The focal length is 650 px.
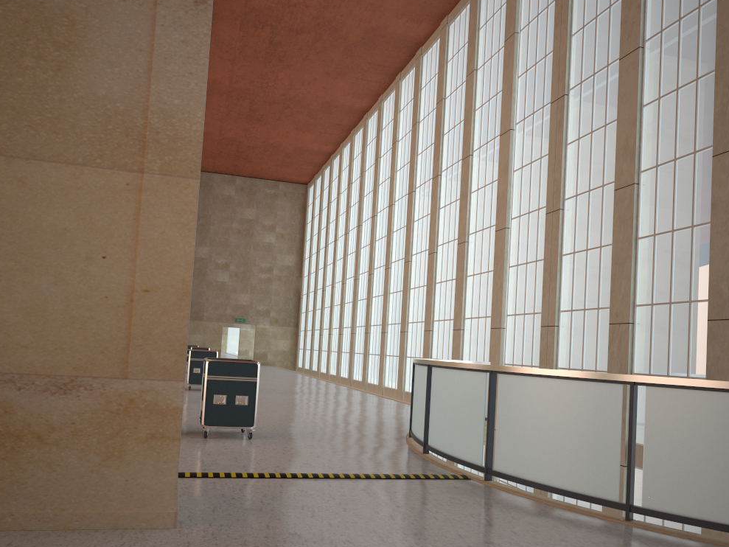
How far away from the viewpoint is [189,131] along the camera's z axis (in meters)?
6.77

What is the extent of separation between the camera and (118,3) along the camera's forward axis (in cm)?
674

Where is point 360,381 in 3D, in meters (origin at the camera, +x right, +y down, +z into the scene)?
(-0.27, 6.59, 39.45)

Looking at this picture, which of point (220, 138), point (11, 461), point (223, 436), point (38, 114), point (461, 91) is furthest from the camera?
point (220, 138)

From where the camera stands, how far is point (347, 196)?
152 feet

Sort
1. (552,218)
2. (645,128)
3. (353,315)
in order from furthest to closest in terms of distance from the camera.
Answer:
1. (353,315)
2. (552,218)
3. (645,128)

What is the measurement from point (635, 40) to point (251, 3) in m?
19.0

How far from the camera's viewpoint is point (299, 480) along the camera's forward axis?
9.01 m

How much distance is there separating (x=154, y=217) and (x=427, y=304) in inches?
926

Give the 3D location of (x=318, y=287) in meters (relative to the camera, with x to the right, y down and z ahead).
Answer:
(-3.80, 1.15, 54.17)

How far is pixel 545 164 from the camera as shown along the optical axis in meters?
21.1

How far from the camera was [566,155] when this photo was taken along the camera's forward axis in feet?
65.3

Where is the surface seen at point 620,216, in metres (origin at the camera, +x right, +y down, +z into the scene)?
(6.57, -1.46, 16.93)

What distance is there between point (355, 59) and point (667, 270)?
960 inches

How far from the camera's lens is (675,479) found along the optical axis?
24.3ft

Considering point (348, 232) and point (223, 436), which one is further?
point (348, 232)

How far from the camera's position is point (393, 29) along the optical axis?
105ft

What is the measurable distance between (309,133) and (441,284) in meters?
23.5

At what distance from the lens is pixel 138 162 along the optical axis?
21.8ft

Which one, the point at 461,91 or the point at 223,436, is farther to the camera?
the point at 461,91

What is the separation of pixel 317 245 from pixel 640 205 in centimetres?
4055

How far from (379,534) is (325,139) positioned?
44489 millimetres

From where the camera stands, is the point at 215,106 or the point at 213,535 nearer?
the point at 213,535
